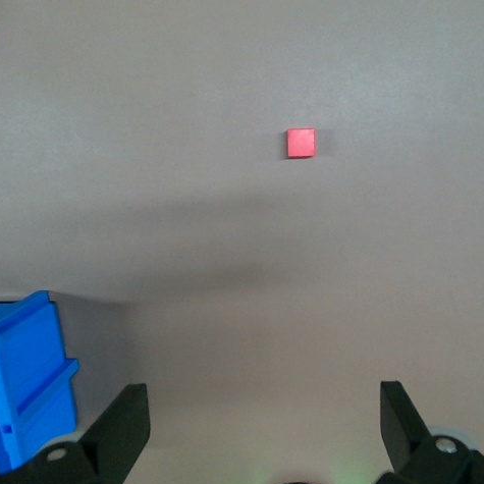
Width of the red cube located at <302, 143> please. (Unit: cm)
3.8 centimeters

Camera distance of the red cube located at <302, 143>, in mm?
508 millimeters

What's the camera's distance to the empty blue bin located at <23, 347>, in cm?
52.0 centimeters

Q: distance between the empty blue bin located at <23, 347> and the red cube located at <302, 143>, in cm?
45.7 centimeters

